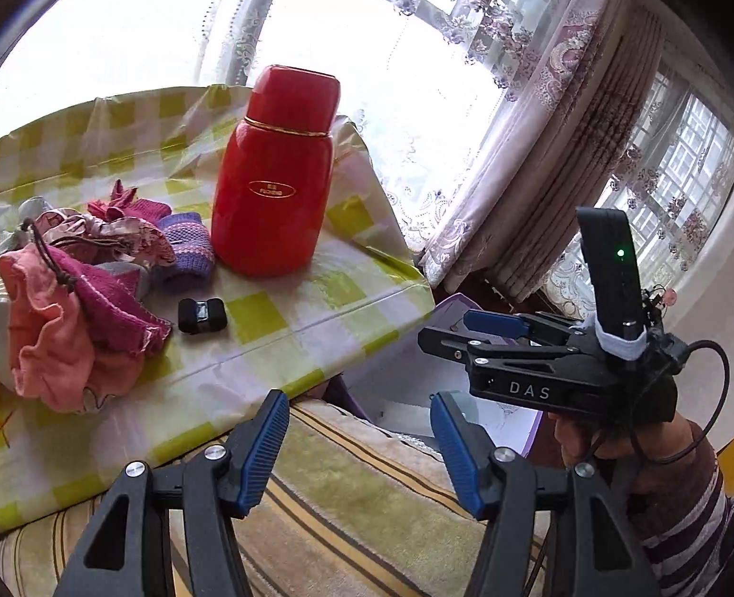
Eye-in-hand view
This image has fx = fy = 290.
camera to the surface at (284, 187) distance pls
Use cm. 26.5
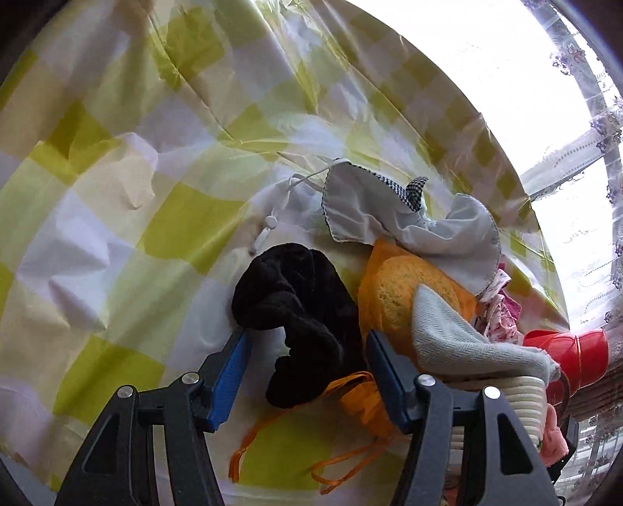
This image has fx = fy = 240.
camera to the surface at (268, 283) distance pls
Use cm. 11.6
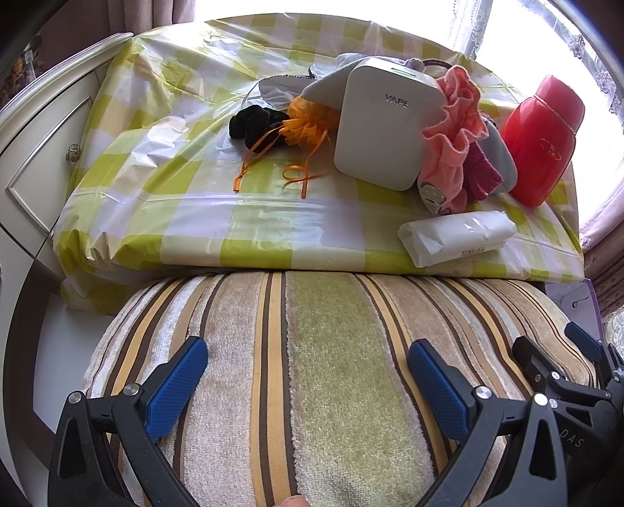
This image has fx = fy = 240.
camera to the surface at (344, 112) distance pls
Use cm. 15.9
